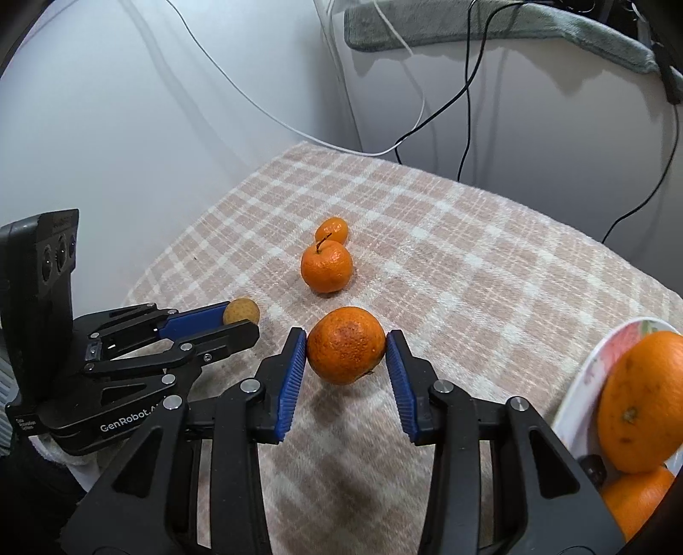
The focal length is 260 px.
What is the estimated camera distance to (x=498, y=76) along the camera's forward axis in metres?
0.21

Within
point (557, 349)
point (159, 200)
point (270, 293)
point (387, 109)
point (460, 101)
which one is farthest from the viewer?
point (387, 109)

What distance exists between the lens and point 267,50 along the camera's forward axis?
26.2 centimetres

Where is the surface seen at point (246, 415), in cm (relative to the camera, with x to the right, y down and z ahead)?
(-2.7, 4.1, 6.3)

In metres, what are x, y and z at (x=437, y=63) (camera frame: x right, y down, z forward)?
(0.126, -0.276, 0.255)

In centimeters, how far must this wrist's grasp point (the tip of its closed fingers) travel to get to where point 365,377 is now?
3.5

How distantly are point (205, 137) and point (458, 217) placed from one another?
0.31 metres

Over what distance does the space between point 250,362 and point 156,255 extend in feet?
0.76

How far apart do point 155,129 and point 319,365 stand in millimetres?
314

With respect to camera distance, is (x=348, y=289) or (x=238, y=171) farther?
(x=238, y=171)

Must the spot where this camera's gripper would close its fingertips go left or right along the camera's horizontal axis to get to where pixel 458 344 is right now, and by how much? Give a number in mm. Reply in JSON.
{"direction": "right", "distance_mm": 68}

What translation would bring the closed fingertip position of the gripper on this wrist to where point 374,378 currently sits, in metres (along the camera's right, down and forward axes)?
(0.017, 0.027, 0.016)

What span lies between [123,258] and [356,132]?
0.45m

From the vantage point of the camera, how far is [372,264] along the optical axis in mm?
195

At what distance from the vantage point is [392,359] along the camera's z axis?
102 millimetres

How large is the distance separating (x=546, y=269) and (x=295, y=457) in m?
0.21

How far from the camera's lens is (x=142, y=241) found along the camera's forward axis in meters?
0.26

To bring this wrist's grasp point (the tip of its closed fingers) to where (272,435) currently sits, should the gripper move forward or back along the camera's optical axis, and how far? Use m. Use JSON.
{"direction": "back", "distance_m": 0.069}

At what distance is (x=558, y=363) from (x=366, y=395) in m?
0.12

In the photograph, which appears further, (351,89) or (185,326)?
(351,89)

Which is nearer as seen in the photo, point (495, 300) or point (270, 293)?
point (495, 300)

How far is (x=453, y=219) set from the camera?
0.20 m

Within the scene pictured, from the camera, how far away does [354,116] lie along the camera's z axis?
1.415 feet

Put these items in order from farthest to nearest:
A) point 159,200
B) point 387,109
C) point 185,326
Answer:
point 387,109, point 159,200, point 185,326

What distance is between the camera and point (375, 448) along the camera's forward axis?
0.391 ft

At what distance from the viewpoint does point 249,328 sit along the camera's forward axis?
0.15m

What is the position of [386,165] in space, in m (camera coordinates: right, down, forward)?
(0.047, -0.115, 0.269)
